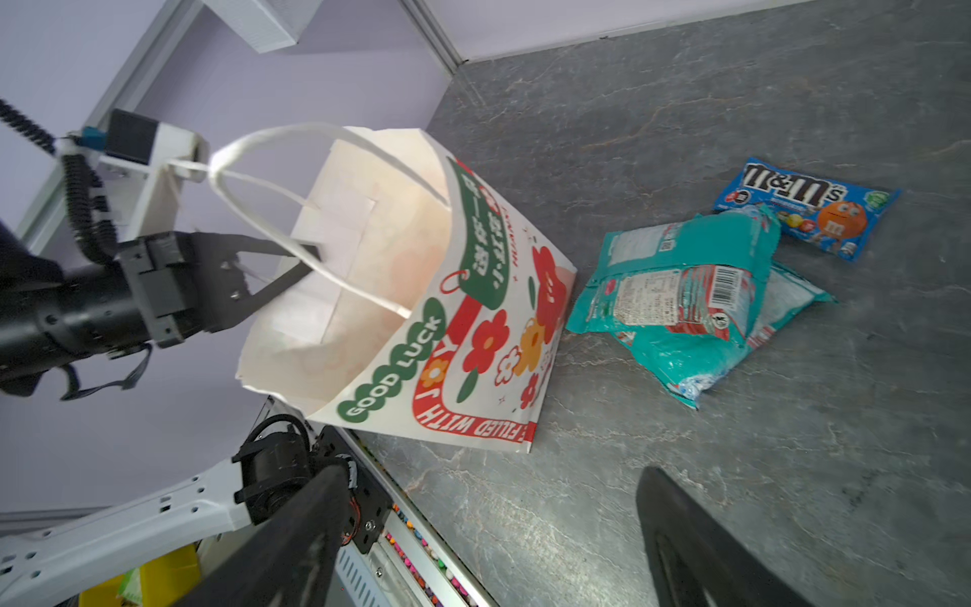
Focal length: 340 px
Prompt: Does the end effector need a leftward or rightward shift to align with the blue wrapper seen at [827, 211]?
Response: Right.

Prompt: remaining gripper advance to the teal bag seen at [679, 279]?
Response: About 20.3 centimeters.

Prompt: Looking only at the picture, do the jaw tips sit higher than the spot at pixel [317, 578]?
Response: Yes.

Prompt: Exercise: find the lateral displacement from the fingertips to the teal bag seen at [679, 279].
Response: Right by 16.5 centimeters.

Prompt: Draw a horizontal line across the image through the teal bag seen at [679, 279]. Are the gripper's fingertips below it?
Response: Yes.

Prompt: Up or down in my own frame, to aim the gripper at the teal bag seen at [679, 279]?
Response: Down.

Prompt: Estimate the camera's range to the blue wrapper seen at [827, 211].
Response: About 29.5 centimeters.

